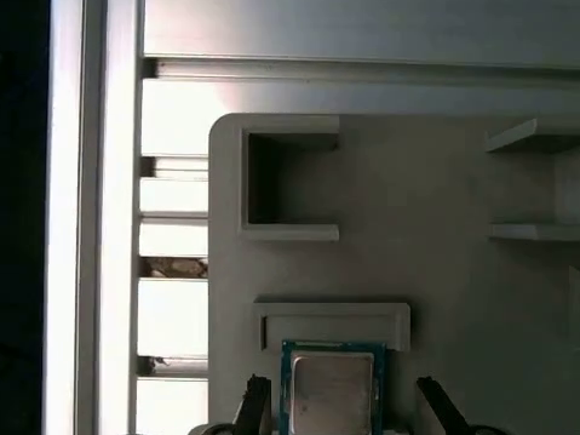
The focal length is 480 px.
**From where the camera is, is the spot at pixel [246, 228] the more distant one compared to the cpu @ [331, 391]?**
No.

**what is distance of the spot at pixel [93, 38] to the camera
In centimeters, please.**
19.6 cm.

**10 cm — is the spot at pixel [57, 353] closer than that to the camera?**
No.

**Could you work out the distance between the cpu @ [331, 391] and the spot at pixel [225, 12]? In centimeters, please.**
15.2 cm.

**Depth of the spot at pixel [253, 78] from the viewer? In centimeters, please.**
19.5 cm.

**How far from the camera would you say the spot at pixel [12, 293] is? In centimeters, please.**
104.4 cm.

